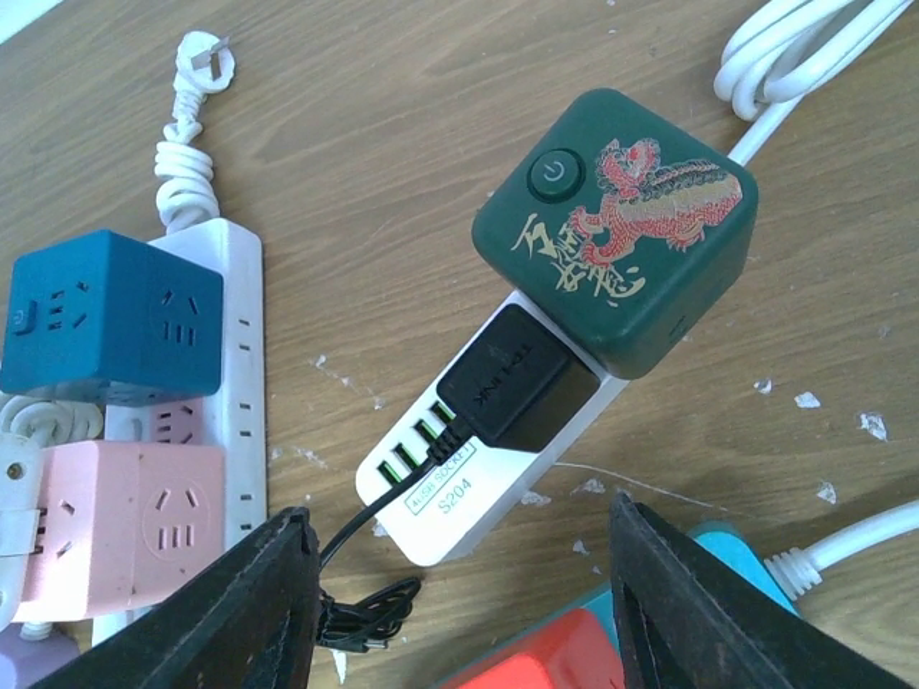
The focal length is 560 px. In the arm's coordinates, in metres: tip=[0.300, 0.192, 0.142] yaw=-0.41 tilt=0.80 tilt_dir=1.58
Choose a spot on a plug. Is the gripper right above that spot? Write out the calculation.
Plug: at (132, 510)
Going straight down, the gripper lands at: (597, 513)
Error right in the image ≈ -0.152 m
Error up in the image ≈ 0.003 m
Image right, in the arm's axes = (cos(yaw), sin(yaw)) = (cos(-0.41), sin(-0.41)) = (0.917, -0.399)
Image up, in the arm's axes = (-sin(yaw), cos(yaw)) = (0.399, 0.917)
Move = error right · image right + error up · image up = -0.152 · (0.917, -0.399) + 0.003 · (0.399, 0.917) = (-0.138, 0.063) m
Goal = tip + move = (0.300, 0.192) + (-0.138, 0.063) = (0.162, 0.255) m
Distance to move = √((-0.138)² + 0.063²) = 0.152 m
Lined up (within 0.02 m)? 0.152 ≥ 0.02, so no
